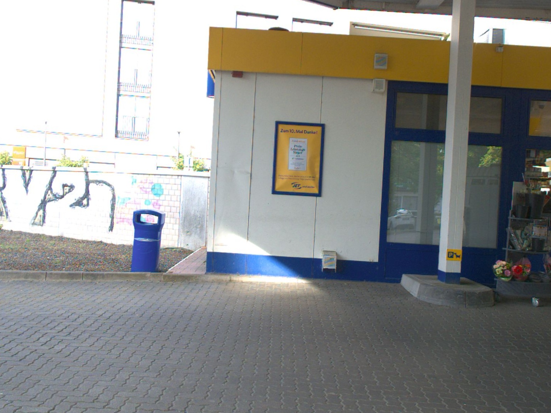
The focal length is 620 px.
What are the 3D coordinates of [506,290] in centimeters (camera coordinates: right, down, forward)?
(307, 106, 822)

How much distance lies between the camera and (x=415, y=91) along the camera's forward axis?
30.4 feet

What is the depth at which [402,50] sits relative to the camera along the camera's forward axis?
9.16m

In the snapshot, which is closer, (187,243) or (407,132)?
(407,132)

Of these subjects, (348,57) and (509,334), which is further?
(348,57)

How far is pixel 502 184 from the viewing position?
9.35 metres

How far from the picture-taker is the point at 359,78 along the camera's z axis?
924 centimetres

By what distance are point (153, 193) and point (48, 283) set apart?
19.2 feet

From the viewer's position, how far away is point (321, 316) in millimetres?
7046

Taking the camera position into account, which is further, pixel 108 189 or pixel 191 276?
pixel 108 189

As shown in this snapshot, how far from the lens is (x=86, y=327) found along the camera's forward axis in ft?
21.1

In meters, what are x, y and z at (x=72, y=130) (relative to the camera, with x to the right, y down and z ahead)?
(-12.66, -4.50, 38.57)

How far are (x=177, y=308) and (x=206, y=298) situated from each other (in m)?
0.77

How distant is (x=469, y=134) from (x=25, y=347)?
6.00 meters

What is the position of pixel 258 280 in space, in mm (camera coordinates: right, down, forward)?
(-260, 1047, 9174)

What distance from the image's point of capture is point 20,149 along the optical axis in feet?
119

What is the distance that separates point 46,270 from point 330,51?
17.7ft

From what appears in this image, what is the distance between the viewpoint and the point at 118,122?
39.4 meters

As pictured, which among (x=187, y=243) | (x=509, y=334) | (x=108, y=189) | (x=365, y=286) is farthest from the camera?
(x=108, y=189)

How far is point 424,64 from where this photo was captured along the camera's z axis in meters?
9.14

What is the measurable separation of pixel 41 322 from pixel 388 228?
5.08 metres

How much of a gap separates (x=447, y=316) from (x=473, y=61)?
339cm

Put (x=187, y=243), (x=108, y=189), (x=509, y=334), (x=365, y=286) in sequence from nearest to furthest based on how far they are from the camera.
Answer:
1. (x=509, y=334)
2. (x=365, y=286)
3. (x=187, y=243)
4. (x=108, y=189)
